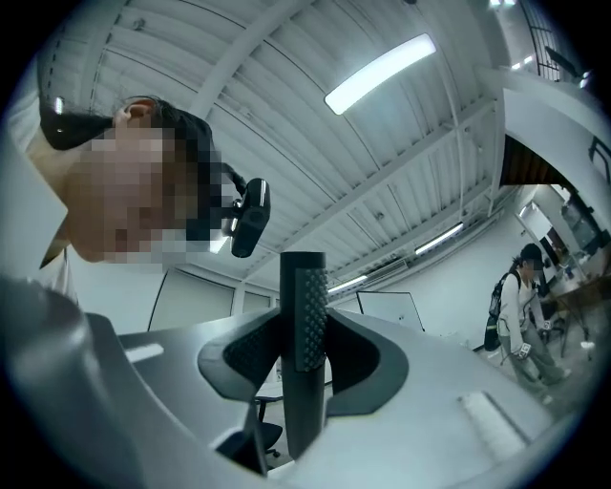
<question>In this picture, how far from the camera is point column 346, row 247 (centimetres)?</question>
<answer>283.1cm.</answer>
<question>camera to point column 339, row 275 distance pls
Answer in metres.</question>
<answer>Approximately 3.433m.</answer>
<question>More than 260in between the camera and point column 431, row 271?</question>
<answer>Nope.</answer>
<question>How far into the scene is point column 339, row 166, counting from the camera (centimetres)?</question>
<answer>It's roughly 158.6cm from the lens.</answer>
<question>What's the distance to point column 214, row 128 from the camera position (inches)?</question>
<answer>Close to 43.7in.</answer>
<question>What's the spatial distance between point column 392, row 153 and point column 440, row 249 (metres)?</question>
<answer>My estimate is 3.115m.</answer>
